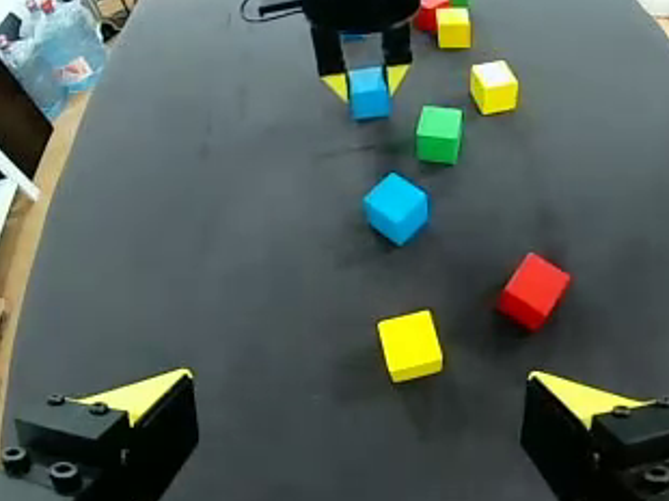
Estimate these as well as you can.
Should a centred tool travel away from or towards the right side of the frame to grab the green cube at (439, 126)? towards
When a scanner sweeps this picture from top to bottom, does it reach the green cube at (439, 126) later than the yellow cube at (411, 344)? no
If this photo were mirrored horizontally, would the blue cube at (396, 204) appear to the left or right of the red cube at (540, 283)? right
